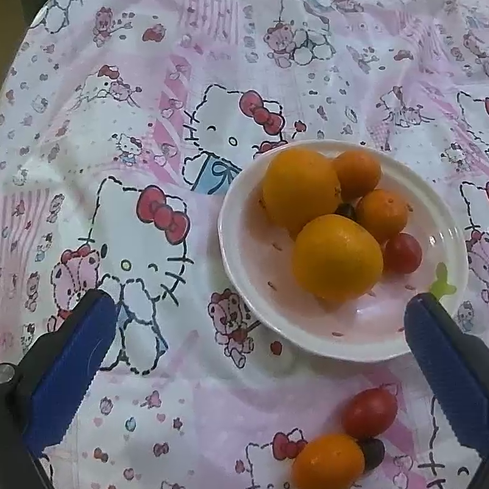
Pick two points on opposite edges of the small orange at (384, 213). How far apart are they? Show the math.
Physical size: about 4.1 cm
Edge pixels: (365, 195), (402, 231)
Apparent size = sqrt((402 - 365)^2 + (231 - 195)^2) = 52 px
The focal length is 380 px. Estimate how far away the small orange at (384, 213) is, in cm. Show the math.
Depth = focal length * physical size / apparent size = 380 * 4.1 / 52 = 30.0 cm
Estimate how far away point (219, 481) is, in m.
0.168
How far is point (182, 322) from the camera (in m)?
0.227
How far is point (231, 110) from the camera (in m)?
0.355
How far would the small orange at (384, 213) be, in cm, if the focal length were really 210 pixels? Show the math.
Depth = focal length * physical size / apparent size = 210 * 4.1 / 52 = 16.6 cm
